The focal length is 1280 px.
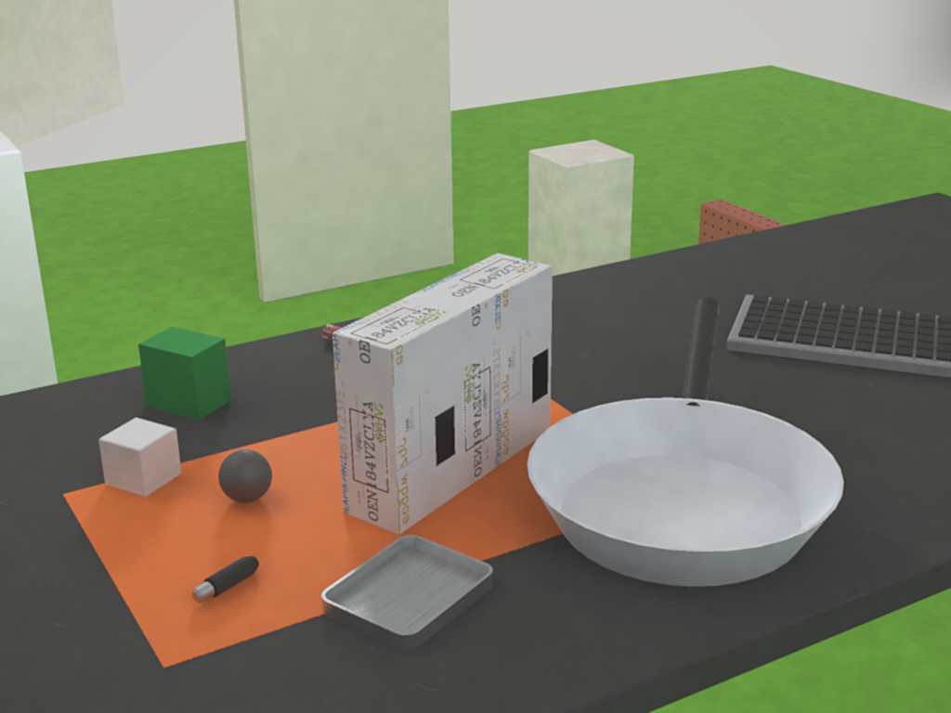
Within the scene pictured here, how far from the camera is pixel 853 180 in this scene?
5.059 meters

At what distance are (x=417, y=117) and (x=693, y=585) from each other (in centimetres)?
320.3

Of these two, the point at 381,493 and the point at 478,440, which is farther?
the point at 478,440

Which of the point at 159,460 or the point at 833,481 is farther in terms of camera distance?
the point at 159,460

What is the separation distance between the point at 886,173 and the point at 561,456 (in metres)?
4.467

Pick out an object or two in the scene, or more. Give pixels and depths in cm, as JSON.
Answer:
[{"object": "pan", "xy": [684, 481], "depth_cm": 105.1}, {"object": "block", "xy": [185, 372], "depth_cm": 115.8}]

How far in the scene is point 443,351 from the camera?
97.9 cm

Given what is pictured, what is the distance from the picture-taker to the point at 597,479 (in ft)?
3.464

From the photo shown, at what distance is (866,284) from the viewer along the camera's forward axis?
1.464m

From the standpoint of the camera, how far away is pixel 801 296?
1.433m

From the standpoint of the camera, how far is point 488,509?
1.023 metres

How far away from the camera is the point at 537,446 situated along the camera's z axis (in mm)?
1024

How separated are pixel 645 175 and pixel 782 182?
1.758 ft

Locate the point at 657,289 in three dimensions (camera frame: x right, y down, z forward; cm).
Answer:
(20.7, -7.6, 145.8)

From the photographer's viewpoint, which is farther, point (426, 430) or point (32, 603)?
point (426, 430)

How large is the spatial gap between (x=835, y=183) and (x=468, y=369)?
14.146ft

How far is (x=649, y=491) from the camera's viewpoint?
1037mm

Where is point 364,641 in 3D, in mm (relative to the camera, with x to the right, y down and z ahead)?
(-75, 193, 869)
